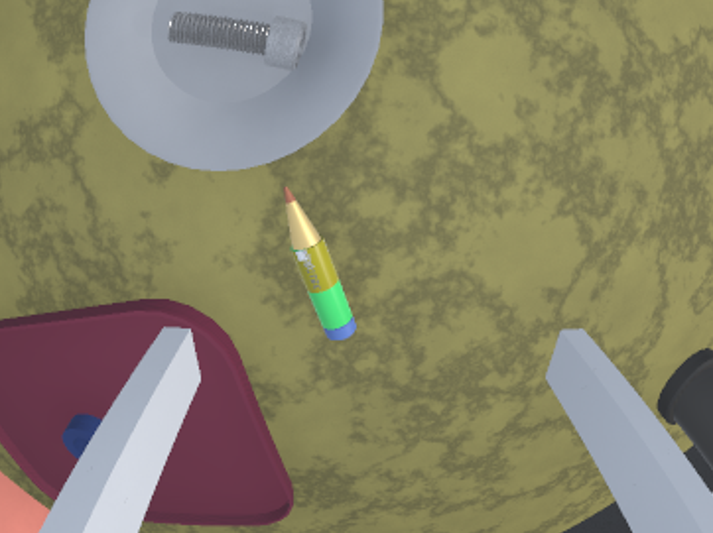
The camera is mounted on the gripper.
wrist frame vert delta from the gripper's centerline to the bolt: up 3.6 in
wrist frame vert delta from the gripper's centerline to the tray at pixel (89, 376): down 4.8 in
wrist frame vert delta from the gripper's centerline to the spot at pixel (223, 408): down 5.6 in
